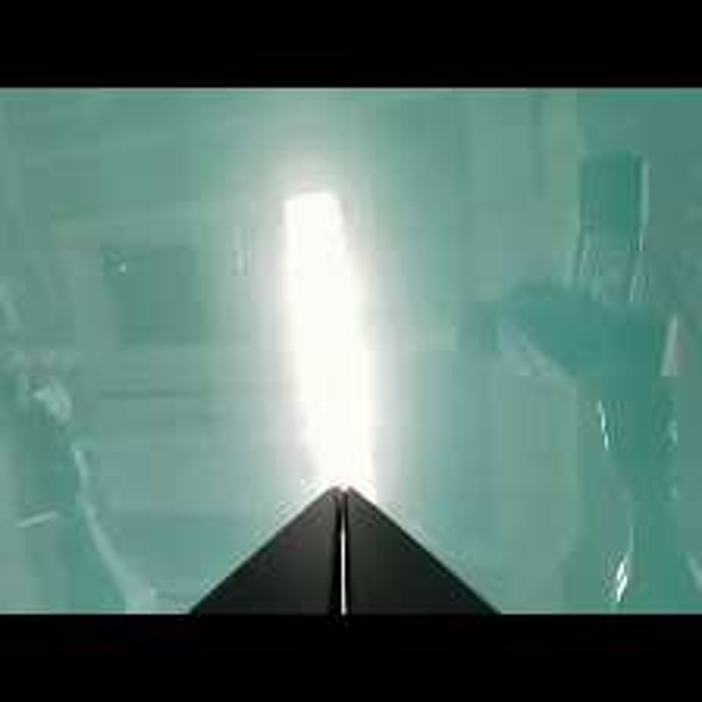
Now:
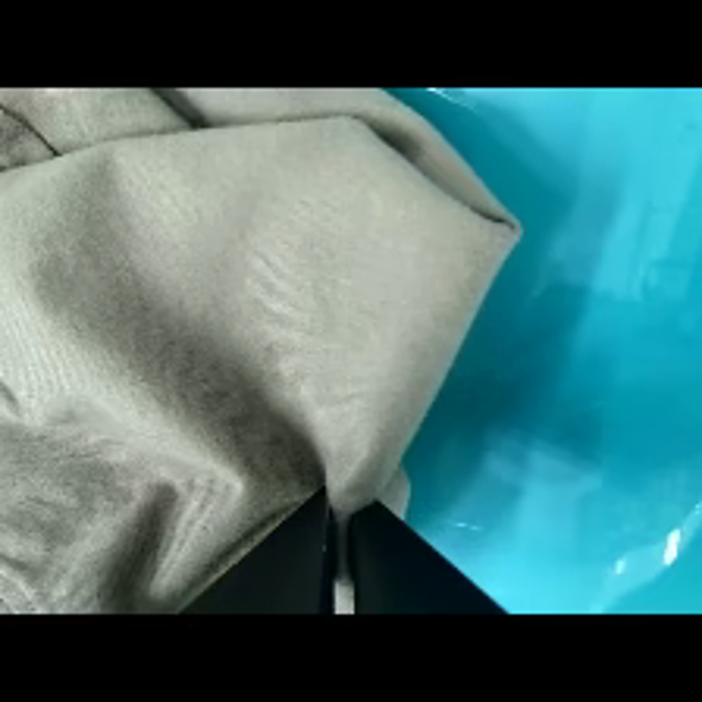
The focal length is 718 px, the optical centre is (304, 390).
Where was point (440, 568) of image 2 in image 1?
on the gripper
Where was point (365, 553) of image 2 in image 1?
on the gripper
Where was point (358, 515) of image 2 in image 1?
on the gripper
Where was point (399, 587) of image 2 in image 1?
on the gripper
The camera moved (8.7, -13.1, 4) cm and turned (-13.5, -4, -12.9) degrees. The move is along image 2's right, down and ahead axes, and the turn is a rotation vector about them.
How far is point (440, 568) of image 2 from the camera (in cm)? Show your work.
Match in image 1: it moves with the camera, so can't triangulate
Depth by eye ≈ 12.0 cm
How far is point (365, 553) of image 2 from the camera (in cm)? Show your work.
Match in image 1: it moves with the camera, so can't triangulate
Depth by eye ≈ 13.1 cm
